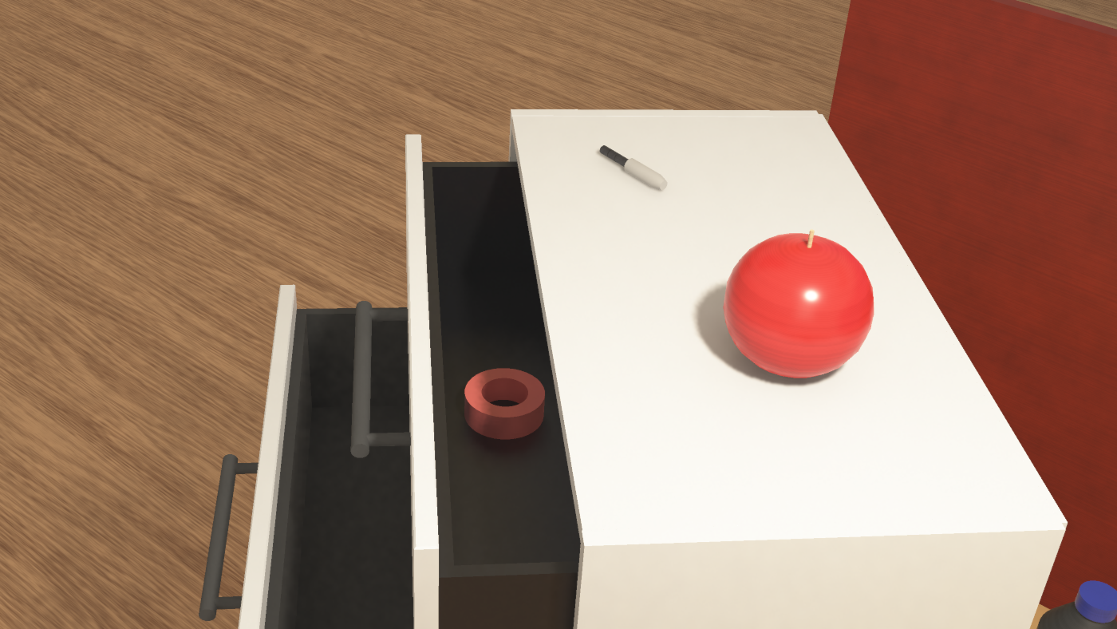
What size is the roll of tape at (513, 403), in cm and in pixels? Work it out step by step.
Real span ~ 5.3 cm
Edge pixels: (464, 403), (543, 403)
Apparent span = 543 - 464 = 79 px
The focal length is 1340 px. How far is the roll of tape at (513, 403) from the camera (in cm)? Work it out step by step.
Depth = focal length * real span / apparent span = 1340 * 5.3 / 79 = 89.9 cm
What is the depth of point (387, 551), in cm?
99.4
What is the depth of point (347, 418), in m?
1.120
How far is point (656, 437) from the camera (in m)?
0.705
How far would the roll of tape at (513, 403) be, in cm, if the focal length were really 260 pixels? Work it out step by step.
Depth = focal length * real span / apparent span = 260 * 5.3 / 79 = 17.4 cm
